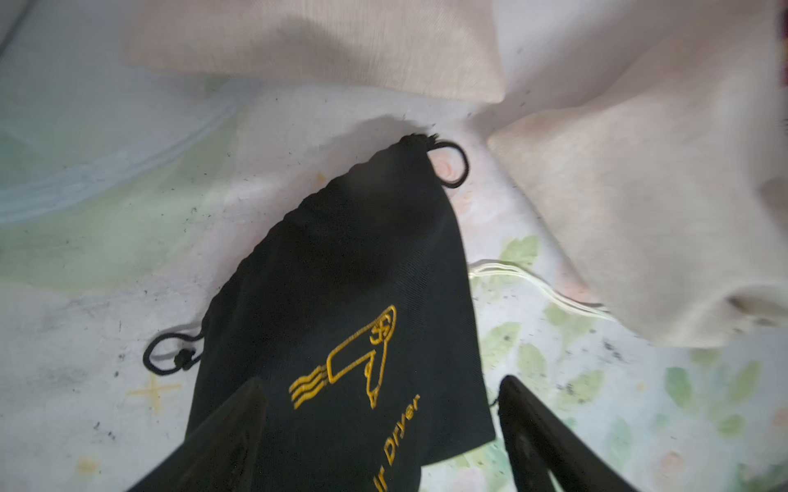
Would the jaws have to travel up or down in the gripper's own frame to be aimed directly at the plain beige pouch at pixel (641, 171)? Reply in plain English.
For pointing at the plain beige pouch at pixel (641, 171), the required vertical shift in gripper coordinates is up.
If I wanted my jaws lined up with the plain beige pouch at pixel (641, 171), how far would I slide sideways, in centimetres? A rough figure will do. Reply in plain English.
The side-to-side move that centers the gripper on the plain beige pouch at pixel (641, 171) is 15 cm right.
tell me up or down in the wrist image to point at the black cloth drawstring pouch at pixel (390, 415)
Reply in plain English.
In the camera picture, the vertical way to aim at the black cloth drawstring pouch at pixel (390, 415) is down.
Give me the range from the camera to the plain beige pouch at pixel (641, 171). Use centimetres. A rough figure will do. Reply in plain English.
The plain beige pouch at pixel (641, 171) sits 16 cm from the camera.
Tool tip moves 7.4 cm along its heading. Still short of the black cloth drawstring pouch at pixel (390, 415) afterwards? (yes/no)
no
